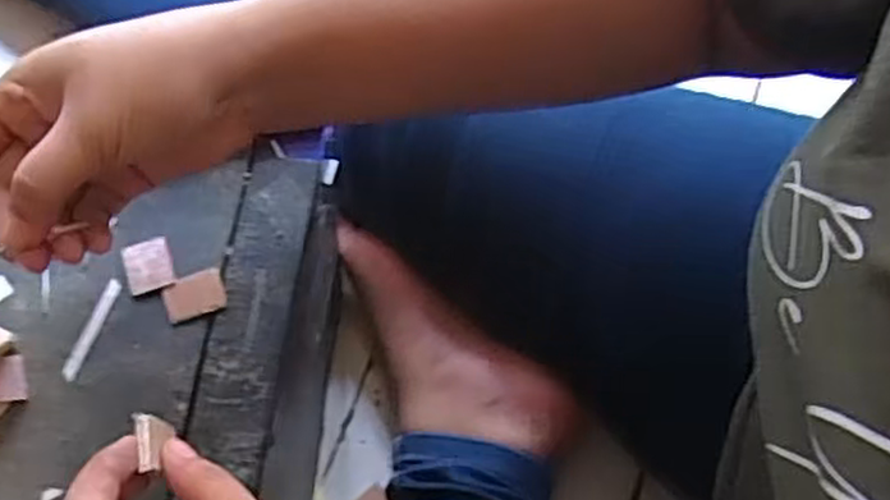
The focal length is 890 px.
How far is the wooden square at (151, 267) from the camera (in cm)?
38.2
